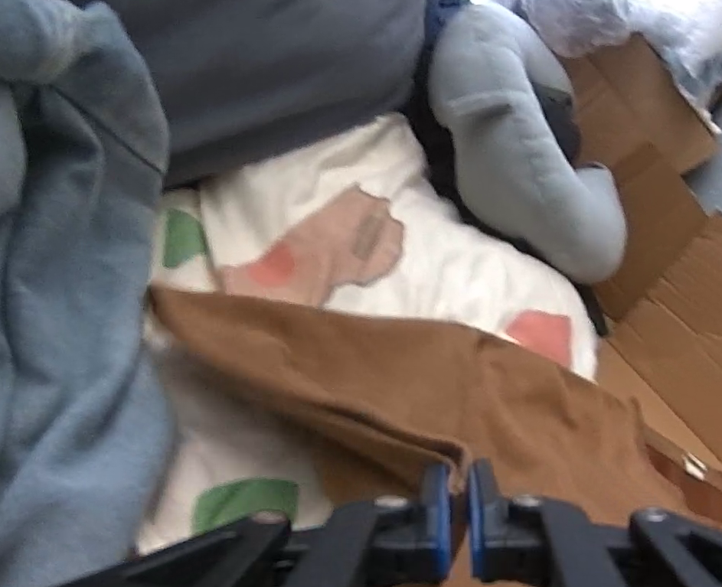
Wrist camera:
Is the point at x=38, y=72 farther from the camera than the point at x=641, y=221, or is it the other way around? The point at x=641, y=221.
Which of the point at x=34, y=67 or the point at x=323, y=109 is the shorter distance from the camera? The point at x=34, y=67.
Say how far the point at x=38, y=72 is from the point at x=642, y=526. 20.9 cm.
